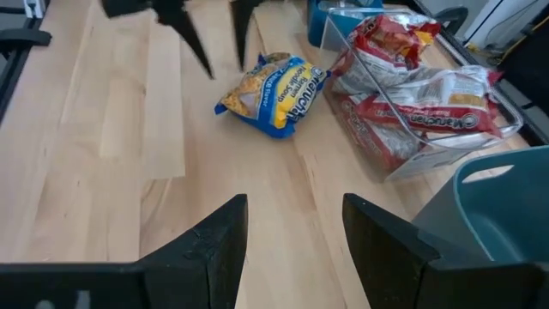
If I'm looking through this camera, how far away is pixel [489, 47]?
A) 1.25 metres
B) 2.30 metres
B)
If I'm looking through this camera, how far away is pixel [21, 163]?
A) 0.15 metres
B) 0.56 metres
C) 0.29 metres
C)
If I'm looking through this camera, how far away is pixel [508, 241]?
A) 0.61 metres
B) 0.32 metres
B)
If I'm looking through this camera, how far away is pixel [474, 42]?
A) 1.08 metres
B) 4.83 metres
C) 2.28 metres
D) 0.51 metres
C)
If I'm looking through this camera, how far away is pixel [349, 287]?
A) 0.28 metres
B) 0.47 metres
A)
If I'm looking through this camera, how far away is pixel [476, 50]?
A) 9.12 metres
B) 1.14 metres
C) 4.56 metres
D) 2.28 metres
D)
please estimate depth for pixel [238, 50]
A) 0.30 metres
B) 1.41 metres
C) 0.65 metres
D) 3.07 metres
A)
